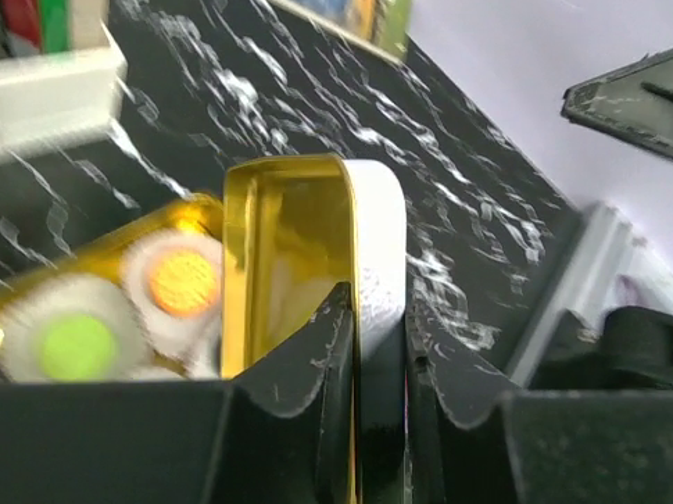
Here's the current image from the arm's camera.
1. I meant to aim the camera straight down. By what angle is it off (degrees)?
about 34°
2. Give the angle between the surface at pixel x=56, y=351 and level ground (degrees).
about 1°
